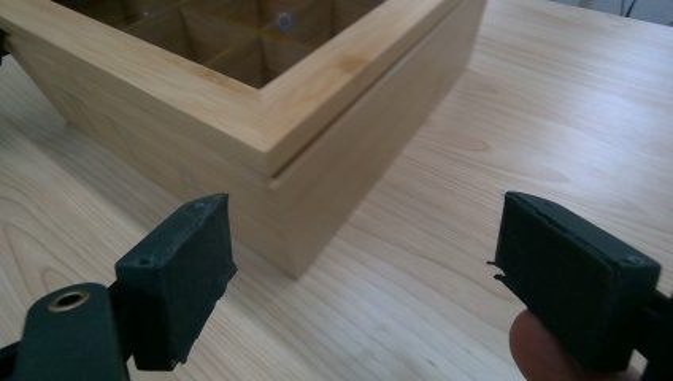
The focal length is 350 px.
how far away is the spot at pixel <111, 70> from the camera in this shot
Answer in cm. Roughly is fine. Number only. 15
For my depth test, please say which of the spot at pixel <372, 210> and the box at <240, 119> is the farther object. spot at pixel <372, 210>
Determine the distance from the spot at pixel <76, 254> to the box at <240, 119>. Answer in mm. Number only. 145
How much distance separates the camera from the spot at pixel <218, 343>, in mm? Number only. 160
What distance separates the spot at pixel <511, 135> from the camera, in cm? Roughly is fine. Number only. 24
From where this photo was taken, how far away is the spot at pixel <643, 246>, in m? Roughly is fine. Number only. 0.18
